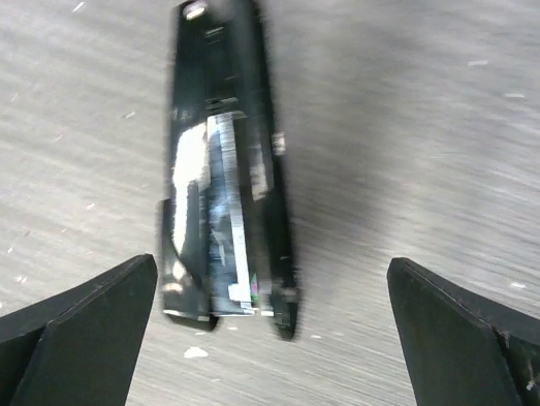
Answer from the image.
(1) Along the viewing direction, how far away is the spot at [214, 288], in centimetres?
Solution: 17.3
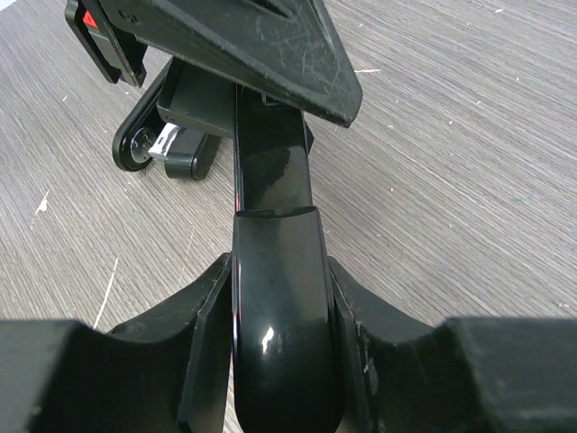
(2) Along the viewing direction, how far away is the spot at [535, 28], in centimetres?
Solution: 27.9
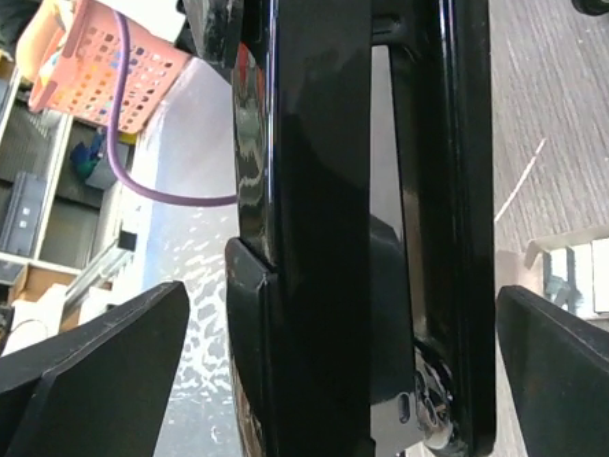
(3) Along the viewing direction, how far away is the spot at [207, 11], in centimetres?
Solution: 8.6
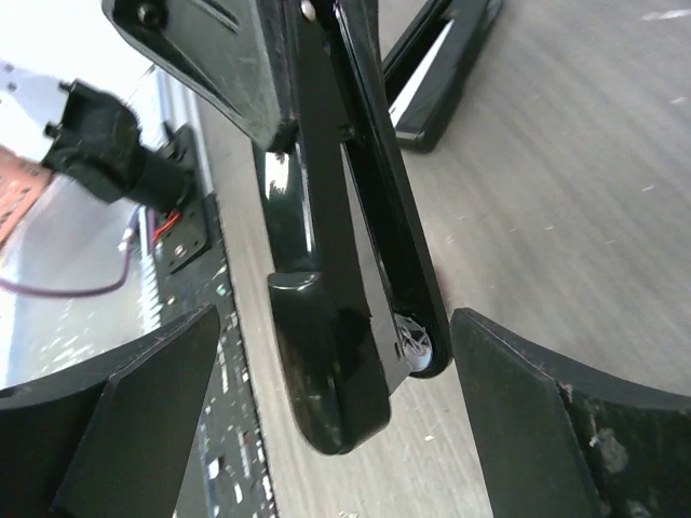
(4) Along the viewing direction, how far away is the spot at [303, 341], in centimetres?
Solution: 13.1
